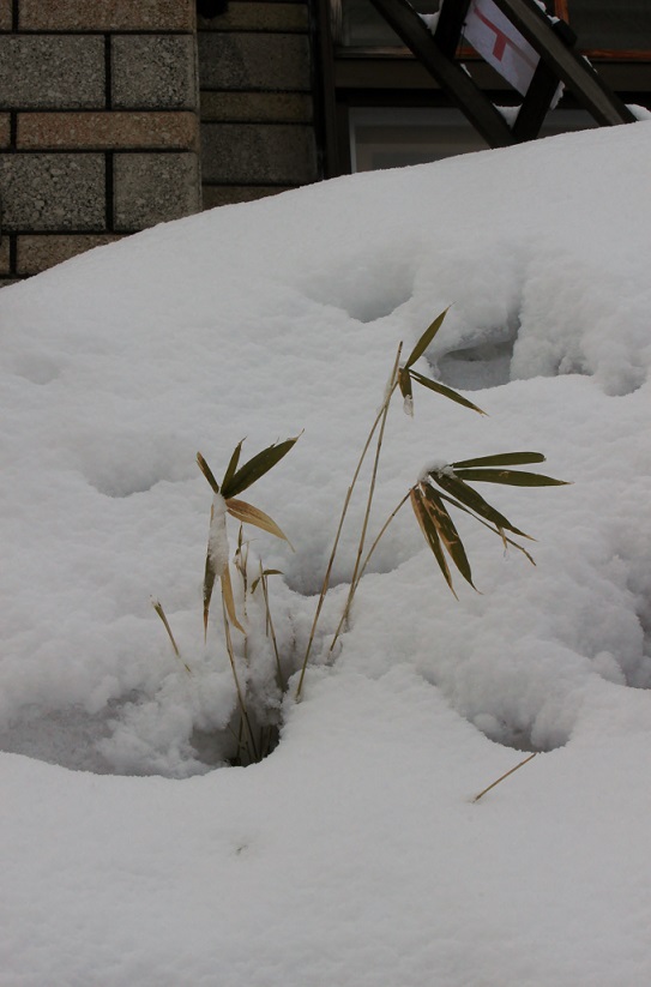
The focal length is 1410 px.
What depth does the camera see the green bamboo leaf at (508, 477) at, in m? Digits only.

1.52

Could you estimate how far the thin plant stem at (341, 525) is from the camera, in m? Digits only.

1.56

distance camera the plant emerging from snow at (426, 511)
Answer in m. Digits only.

1.51

